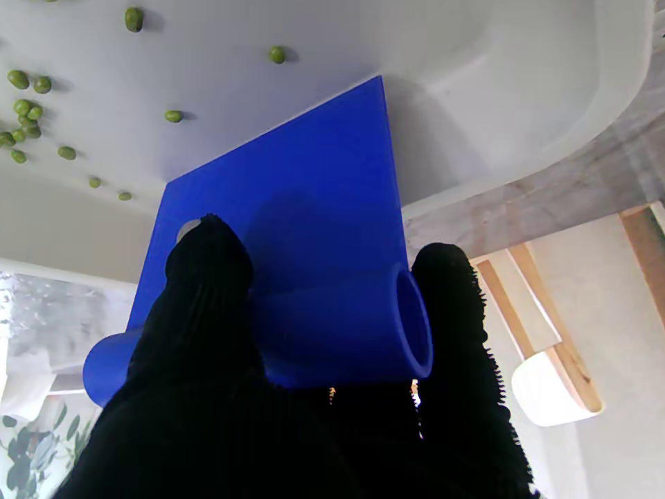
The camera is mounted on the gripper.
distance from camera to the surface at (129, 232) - 7.6 inches
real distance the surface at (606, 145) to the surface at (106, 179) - 10.0 inches
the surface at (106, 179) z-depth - 6.7 inches
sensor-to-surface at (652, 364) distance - 9.5 inches
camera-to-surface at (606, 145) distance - 8.2 inches
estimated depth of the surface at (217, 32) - 4.5 inches
